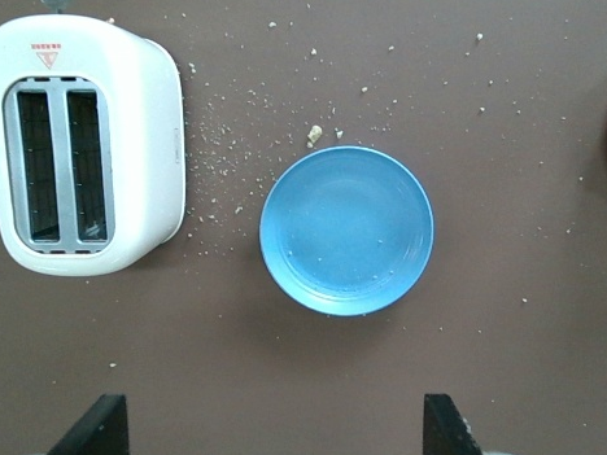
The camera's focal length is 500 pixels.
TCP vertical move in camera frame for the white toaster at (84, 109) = up
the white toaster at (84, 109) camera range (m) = 0.42
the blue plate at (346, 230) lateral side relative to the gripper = right
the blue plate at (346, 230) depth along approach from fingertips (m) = 0.43
